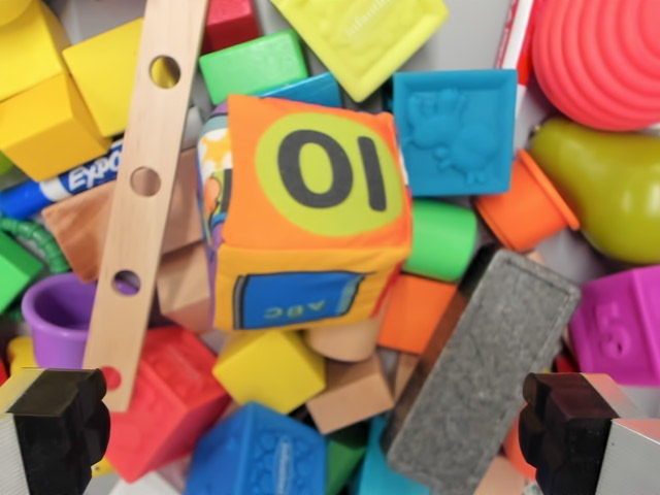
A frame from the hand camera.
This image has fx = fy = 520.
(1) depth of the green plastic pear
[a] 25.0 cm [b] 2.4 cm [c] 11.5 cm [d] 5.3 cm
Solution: a
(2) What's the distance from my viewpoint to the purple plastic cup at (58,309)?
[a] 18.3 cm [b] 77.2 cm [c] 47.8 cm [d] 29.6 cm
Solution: d
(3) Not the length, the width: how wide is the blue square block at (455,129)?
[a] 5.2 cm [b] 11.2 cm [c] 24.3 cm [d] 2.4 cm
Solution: a
